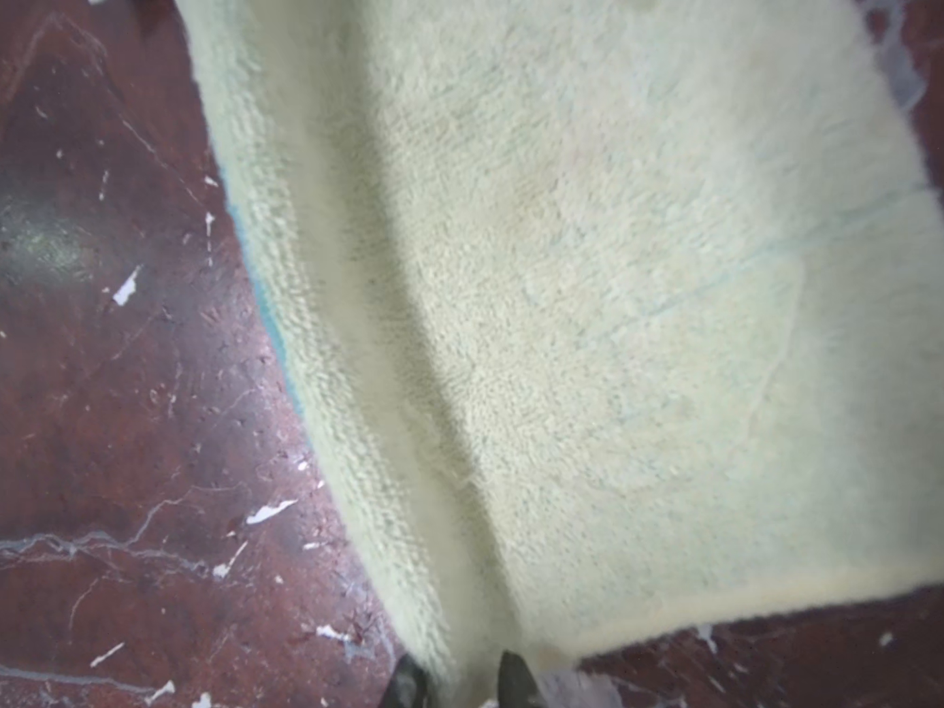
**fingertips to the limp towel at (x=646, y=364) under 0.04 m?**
nope

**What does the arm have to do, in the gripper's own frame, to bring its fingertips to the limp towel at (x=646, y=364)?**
right: 0.041 m, then up: 0.052 m, then forward: 0.028 m

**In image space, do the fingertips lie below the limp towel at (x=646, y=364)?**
yep

